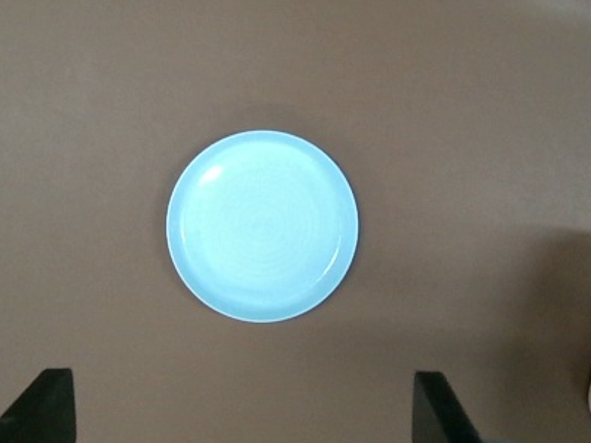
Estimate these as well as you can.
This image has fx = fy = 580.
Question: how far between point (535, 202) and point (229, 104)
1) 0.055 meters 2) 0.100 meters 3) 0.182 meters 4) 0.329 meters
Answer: 4) 0.329 meters

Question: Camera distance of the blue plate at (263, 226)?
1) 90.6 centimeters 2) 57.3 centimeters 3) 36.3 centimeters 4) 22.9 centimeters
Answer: 2) 57.3 centimeters

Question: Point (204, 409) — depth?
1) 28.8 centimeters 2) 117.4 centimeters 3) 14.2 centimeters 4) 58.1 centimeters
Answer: 4) 58.1 centimeters

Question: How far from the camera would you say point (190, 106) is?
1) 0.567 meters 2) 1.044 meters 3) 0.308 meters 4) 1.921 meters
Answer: 1) 0.567 meters

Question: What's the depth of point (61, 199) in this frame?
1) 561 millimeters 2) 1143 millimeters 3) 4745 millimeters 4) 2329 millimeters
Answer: 1) 561 millimeters

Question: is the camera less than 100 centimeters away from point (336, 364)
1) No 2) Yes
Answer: 2) Yes

